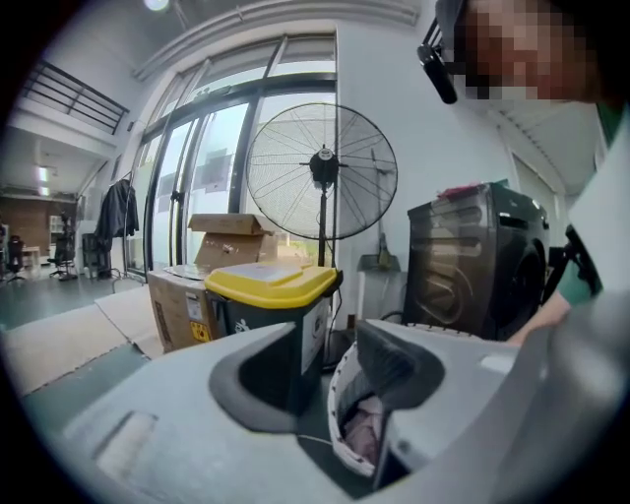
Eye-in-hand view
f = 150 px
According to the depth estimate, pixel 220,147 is 129.5 cm from the camera.
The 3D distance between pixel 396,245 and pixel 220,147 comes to 205.1 cm.
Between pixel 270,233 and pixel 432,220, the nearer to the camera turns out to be pixel 432,220.
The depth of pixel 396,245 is 97.6 cm.
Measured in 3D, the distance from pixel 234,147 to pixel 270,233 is 122.6 cm.
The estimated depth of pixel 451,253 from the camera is 42.1 cm.
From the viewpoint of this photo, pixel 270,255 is 97.7 cm away.
